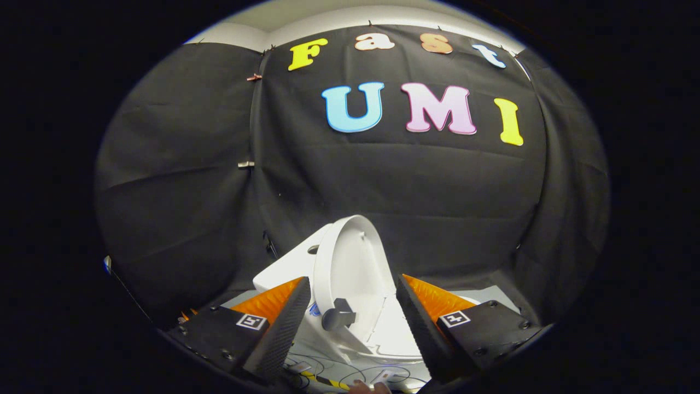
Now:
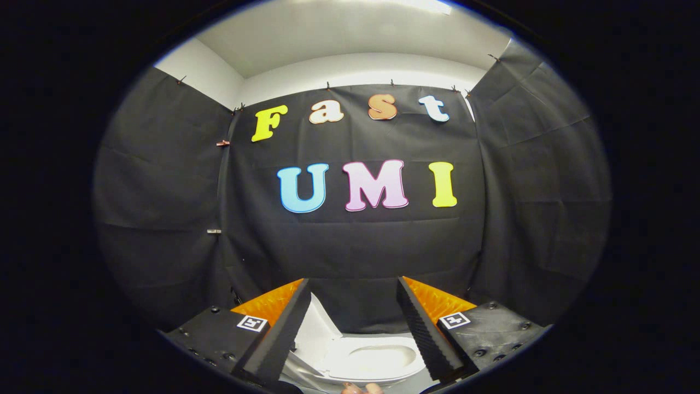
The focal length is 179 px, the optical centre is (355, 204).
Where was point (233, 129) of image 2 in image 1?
[265, 65]
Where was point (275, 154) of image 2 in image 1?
[318, 77]
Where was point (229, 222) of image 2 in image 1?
[264, 153]
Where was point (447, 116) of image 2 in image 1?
[503, 64]
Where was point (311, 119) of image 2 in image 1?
[358, 47]
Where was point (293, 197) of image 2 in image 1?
[343, 115]
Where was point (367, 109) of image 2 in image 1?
[419, 43]
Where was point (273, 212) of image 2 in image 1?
[318, 134]
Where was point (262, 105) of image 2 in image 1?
[296, 42]
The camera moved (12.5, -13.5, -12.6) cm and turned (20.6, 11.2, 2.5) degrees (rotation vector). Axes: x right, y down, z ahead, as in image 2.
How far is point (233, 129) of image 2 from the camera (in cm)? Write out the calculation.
In image 1: (265, 65)
Lens distortion: too large to triangulate
Estimated depth ≈ 120.7 cm
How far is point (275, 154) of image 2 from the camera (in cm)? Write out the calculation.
In image 1: (318, 77)
Lens distortion: too large to triangulate
Estimated depth ≈ 110.7 cm
